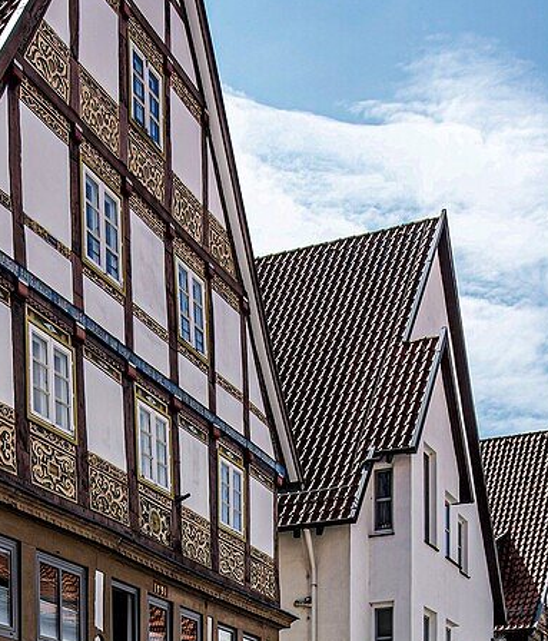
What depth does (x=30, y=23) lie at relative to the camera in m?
18.9

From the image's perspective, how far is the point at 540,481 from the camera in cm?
4979

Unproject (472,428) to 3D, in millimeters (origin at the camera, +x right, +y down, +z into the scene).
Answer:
(4762, 2587, 38522)

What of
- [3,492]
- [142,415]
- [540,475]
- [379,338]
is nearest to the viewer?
[3,492]

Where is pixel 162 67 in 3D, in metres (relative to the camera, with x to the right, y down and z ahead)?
(-1.56, -3.55, 23.17)

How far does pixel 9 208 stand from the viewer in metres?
18.1

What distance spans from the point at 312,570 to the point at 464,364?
8673mm

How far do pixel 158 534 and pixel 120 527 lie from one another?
163 cm

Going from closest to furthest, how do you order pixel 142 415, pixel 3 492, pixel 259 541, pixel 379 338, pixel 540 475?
pixel 3 492 < pixel 142 415 < pixel 259 541 < pixel 379 338 < pixel 540 475

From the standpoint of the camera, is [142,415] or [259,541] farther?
[259,541]

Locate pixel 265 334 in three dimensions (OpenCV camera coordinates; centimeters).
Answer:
(-14, 23, 2716)

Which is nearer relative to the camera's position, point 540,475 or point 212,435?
point 212,435

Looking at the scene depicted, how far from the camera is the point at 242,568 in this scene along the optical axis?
2553 cm

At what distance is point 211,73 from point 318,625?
11.6 m

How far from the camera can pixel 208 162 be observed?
81.6 ft

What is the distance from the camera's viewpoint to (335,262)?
37.1 metres

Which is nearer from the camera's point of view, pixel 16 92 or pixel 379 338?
pixel 16 92

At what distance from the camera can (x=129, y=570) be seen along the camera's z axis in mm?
20785

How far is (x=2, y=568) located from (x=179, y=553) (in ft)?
17.2

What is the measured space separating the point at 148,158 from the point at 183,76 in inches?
87.0

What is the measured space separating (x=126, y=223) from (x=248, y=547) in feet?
22.3

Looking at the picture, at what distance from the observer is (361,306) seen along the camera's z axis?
35.4 metres

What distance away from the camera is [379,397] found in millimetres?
33018
